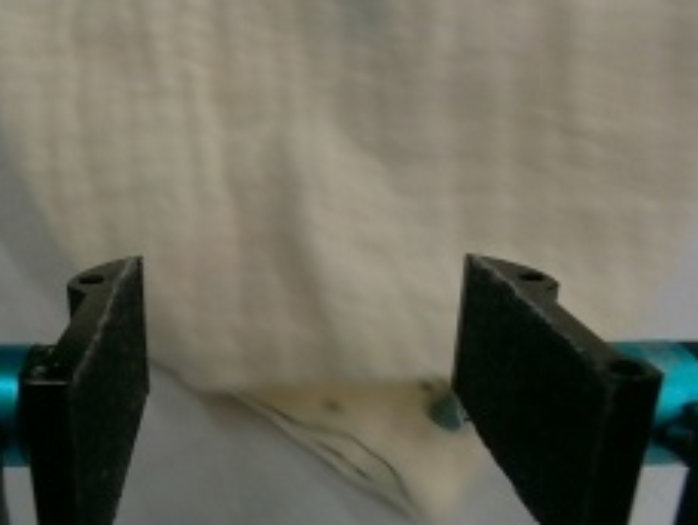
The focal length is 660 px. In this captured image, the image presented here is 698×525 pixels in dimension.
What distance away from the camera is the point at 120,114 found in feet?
0.45

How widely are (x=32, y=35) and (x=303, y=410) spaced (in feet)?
0.34

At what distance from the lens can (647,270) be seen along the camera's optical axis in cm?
14.6

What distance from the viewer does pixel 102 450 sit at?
7.6 cm

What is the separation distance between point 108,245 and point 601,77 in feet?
0.33

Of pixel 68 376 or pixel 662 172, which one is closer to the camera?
pixel 68 376

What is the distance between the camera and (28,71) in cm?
13.9

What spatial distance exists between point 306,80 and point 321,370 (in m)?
0.06

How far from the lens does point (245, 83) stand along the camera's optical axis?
5.45 inches

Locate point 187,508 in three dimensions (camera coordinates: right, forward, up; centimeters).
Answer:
(-3.3, 12.9, -5.0)

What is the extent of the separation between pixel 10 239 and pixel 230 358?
0.235 feet

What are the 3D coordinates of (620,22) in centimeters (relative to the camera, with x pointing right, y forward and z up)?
(4.9, 13.3, 4.4)

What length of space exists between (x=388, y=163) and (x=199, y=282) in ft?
0.15

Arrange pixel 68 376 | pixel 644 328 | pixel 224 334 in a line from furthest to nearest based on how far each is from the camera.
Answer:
pixel 644 328 → pixel 224 334 → pixel 68 376

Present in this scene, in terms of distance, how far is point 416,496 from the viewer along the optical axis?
14.2 centimetres

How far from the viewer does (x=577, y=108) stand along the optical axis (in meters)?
0.14

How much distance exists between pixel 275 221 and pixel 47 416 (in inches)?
2.83

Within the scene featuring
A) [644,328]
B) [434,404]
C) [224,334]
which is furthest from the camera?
[644,328]

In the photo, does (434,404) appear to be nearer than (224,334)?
No

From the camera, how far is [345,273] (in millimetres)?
129

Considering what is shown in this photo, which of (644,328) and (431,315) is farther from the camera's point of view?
(644,328)

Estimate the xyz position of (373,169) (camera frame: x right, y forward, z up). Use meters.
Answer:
(0.004, 0.138, 0.019)

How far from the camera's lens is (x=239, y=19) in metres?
0.14
